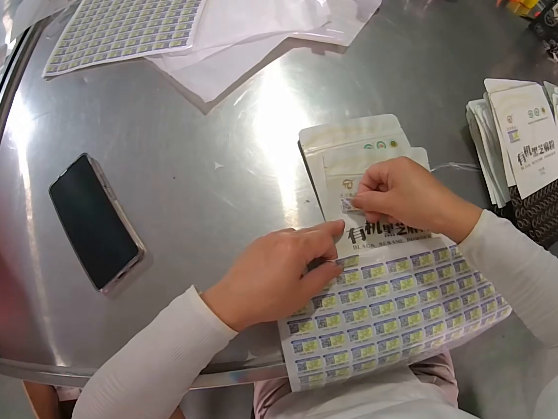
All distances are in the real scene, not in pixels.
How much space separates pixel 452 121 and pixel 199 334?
43.0 centimetres

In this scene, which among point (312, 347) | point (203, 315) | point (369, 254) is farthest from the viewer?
point (369, 254)

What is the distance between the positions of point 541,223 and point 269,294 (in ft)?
1.25

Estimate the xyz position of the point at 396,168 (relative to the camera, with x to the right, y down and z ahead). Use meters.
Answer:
(0.113, -0.041, 0.277)

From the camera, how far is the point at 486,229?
21.6 centimetres

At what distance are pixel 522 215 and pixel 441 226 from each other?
0.20 m

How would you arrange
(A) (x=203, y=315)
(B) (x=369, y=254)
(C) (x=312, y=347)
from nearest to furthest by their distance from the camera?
(A) (x=203, y=315)
(C) (x=312, y=347)
(B) (x=369, y=254)

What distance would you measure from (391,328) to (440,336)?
6.6 cm

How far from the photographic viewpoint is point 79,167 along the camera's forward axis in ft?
1.08

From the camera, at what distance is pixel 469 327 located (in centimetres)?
28.6

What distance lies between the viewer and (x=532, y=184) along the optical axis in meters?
0.32

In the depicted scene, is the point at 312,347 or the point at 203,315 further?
the point at 312,347

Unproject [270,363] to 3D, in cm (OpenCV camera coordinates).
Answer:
(-1.3, 15.7, 28.3)

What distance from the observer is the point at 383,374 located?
15.05 inches

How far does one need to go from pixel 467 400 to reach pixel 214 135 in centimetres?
143.3

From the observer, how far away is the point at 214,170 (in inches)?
13.58

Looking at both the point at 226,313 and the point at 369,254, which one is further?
the point at 369,254

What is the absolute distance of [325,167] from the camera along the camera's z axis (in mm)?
335

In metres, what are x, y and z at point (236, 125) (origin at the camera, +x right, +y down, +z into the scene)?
(-0.054, -0.102, 0.360)

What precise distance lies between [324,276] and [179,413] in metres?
0.79

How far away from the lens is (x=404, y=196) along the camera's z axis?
26.5 cm

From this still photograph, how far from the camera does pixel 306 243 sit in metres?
0.26
